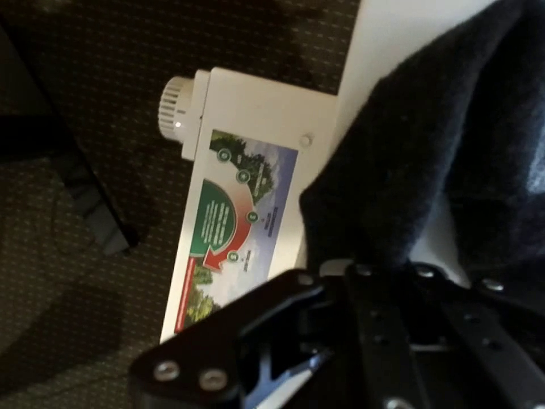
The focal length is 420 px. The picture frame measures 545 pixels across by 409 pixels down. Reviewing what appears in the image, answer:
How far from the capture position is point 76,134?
3.444ft

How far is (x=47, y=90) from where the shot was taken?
103.6 centimetres

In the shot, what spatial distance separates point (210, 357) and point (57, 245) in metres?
1.177

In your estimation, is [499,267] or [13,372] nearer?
[499,267]

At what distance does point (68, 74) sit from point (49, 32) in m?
0.102

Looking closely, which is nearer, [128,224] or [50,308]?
[128,224]

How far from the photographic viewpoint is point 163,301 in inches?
43.87

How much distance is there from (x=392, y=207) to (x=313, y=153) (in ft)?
0.728

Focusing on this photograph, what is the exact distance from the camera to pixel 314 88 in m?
0.946

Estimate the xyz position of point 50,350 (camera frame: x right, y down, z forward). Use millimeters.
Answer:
(-619, 408, 1206)

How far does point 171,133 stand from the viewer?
39.4 cm

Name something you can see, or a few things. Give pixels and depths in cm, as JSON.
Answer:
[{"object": "black sock", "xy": [407, 147], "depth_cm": 13.9}]

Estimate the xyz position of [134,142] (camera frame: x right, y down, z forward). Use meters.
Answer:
(-0.331, -0.149, 1.033)

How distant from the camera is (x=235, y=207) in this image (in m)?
0.373

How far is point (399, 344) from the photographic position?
0.086 meters

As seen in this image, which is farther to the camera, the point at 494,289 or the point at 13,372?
the point at 13,372

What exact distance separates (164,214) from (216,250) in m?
0.712

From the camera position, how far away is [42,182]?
1097 mm
